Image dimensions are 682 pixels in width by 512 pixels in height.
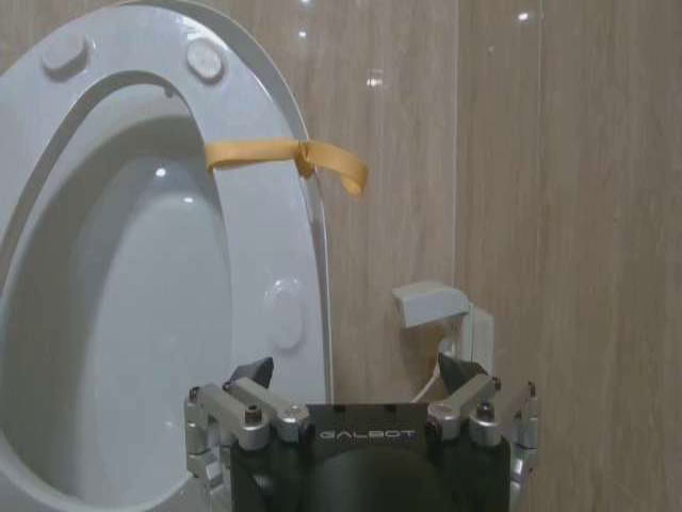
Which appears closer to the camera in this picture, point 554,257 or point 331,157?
point 331,157

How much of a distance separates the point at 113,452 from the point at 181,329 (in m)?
0.108

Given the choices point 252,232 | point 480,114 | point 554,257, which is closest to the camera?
point 252,232

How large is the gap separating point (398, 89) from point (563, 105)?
0.310m

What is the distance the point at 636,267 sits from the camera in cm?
34.0

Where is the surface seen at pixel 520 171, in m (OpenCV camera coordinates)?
(0.275, -0.102, 0.530)

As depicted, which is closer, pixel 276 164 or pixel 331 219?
pixel 276 164

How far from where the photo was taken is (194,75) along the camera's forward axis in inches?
13.75

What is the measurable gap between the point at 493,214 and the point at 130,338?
0.565 meters

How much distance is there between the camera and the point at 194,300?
377mm

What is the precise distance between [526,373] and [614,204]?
22.8 cm

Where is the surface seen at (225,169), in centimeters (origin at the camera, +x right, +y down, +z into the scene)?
(-11.3, -6.4, 32.4)

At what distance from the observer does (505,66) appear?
567 mm

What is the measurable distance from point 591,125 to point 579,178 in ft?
0.155

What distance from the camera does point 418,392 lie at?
0.643 meters

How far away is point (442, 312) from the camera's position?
57.6 centimetres

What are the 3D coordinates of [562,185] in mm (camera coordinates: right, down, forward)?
(284, -72, 442)

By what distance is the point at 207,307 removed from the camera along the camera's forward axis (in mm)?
377

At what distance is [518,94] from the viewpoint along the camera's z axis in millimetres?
532

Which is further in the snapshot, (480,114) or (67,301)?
(480,114)

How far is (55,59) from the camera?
1.067ft

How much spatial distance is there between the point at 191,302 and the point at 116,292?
7.7 centimetres

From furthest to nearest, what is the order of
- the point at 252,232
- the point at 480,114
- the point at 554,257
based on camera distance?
1. the point at 480,114
2. the point at 554,257
3. the point at 252,232
